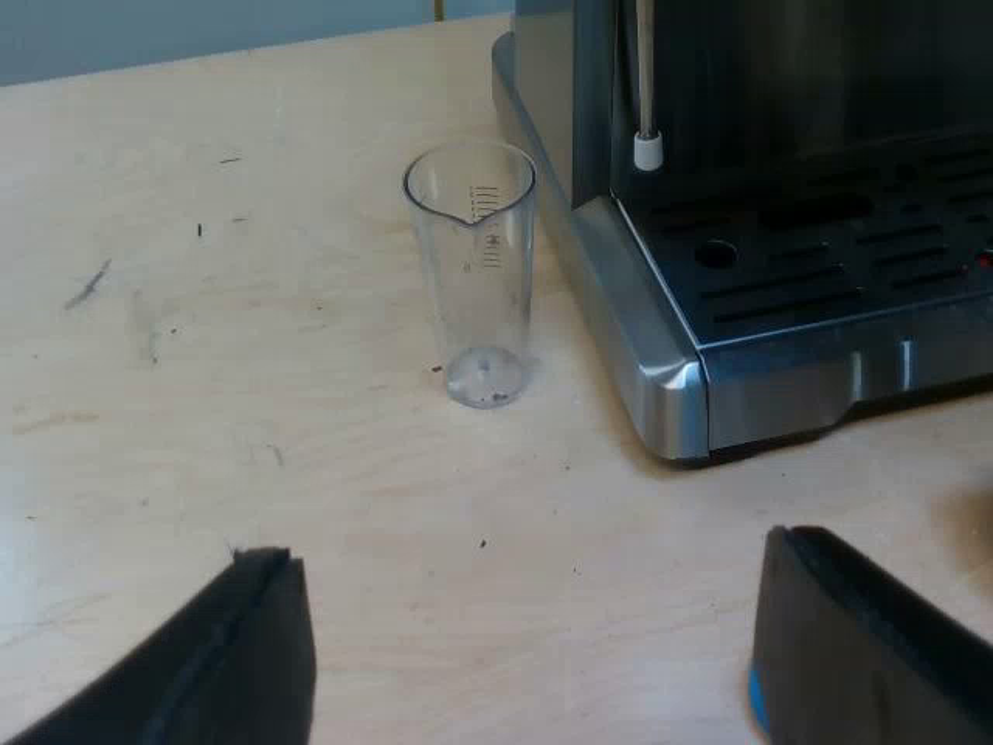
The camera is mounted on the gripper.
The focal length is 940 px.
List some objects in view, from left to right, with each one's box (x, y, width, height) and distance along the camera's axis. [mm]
clear plastic measuring cup: [403, 141, 134, 267], 396 mm
silver espresso machine: [492, 0, 501, 461], 433 mm

